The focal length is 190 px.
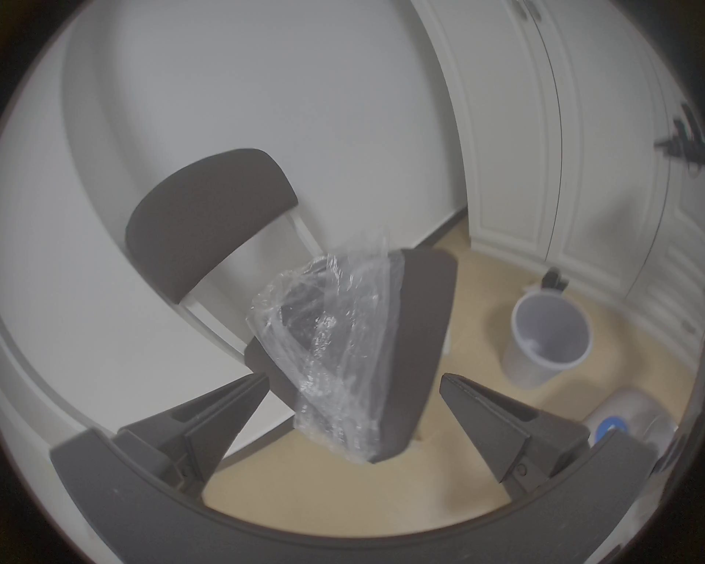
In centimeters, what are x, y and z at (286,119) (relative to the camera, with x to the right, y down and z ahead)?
(-20.3, -50.8, 45.6)

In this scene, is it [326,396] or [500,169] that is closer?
[326,396]

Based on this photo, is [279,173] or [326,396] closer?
[326,396]

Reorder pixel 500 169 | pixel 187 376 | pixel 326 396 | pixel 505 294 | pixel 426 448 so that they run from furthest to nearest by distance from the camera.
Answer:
pixel 505 294, pixel 500 169, pixel 426 448, pixel 187 376, pixel 326 396

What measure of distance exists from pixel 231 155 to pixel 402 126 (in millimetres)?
710

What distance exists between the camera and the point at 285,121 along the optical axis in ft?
1.506

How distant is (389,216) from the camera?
81.1 centimetres

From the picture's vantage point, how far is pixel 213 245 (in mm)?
305

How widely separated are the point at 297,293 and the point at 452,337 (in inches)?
23.68

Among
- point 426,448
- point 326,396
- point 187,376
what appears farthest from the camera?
point 426,448

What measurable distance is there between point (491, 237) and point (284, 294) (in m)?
0.938

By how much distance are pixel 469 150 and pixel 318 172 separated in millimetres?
612

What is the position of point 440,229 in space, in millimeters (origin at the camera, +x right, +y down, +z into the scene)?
(522, -313, 1038)

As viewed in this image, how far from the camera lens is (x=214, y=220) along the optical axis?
302mm

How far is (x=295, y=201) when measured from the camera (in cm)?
46.1

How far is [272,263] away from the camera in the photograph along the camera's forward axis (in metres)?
0.615

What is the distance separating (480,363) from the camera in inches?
21.32

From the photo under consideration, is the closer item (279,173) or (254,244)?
(279,173)

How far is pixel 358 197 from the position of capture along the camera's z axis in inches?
27.47

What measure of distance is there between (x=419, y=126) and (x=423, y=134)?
1.85 inches

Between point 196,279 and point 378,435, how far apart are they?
375 millimetres

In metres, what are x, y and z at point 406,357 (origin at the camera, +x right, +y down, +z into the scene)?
(0.074, 0.102, 0.244)

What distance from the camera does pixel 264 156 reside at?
38.5 centimetres
